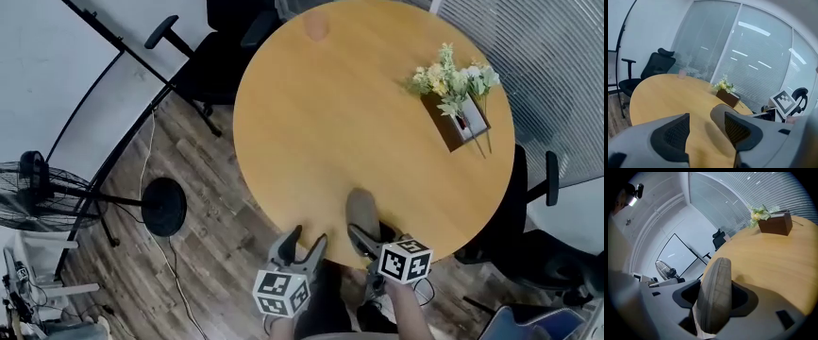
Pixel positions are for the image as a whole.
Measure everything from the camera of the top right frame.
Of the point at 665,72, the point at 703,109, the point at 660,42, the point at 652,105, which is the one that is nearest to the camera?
the point at 652,105

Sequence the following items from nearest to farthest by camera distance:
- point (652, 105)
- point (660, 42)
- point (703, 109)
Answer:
point (652, 105) < point (703, 109) < point (660, 42)

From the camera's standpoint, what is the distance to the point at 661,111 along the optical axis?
20.8 cm

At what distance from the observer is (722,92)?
23.17 inches

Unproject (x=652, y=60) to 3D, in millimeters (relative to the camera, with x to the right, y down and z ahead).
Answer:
(-1048, -401, 832)

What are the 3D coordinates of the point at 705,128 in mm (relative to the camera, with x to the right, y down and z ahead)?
(-28, 186, 243)

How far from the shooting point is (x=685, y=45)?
106.2cm

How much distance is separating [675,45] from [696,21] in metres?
0.643

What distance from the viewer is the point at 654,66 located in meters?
0.845

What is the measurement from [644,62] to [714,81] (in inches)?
52.05

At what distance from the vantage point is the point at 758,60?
0.861m

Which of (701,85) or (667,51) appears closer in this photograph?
(701,85)

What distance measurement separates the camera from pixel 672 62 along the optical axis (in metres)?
0.988

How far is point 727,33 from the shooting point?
2.916 ft

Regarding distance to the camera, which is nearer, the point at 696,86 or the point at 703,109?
the point at 703,109

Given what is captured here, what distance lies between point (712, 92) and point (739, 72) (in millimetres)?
533

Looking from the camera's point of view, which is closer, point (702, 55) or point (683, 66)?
point (702, 55)

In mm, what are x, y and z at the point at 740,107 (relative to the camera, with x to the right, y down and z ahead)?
(270, 225, 616)

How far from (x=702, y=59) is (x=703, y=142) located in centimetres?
105.8

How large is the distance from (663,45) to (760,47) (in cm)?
173.1

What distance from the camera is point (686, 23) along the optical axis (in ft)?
3.222

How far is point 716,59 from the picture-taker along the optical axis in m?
0.994

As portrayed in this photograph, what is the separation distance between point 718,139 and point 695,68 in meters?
1.041
